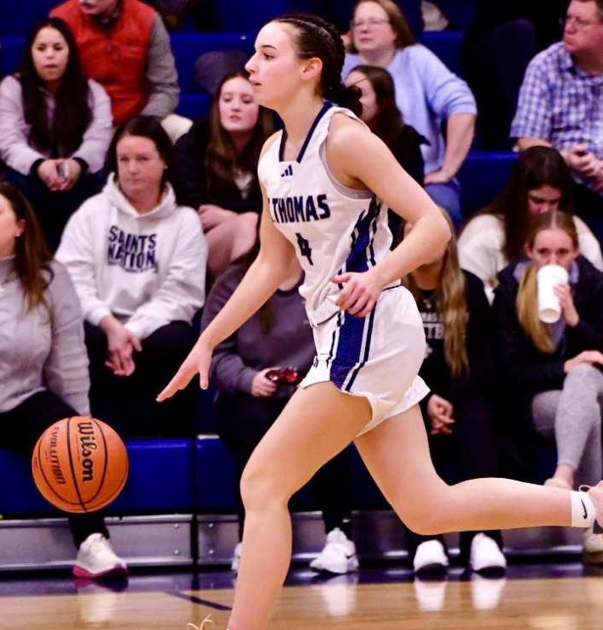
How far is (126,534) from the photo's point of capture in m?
11.4

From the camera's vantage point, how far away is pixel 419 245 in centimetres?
628

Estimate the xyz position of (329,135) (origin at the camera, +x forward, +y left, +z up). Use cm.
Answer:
(657, -6, 41)

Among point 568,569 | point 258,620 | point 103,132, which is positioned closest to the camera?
point 258,620

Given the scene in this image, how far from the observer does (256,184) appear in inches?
502

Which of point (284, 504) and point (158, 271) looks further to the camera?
point (158, 271)

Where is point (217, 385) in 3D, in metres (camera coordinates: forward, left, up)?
(11.59, 0.33, -0.28)

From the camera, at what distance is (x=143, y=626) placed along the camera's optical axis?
8563 millimetres

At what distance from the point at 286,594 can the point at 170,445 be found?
1.76 metres

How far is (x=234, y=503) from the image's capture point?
11536mm

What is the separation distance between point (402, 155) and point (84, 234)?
4.54 feet

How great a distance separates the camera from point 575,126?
13.9m

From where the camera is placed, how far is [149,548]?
11.4 metres

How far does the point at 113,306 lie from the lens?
12309 millimetres

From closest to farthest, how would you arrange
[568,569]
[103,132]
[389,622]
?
[389,622] < [568,569] < [103,132]

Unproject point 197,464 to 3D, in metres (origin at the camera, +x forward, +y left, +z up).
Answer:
(11.57, 0.41, -0.59)

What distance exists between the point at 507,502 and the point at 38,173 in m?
6.34

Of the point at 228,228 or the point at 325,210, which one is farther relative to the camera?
the point at 228,228

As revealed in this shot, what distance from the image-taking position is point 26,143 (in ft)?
43.2

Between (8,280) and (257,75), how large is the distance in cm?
503

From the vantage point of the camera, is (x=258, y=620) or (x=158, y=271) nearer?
(x=258, y=620)

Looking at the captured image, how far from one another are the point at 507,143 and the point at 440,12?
7.37 feet

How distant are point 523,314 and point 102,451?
8.69 feet
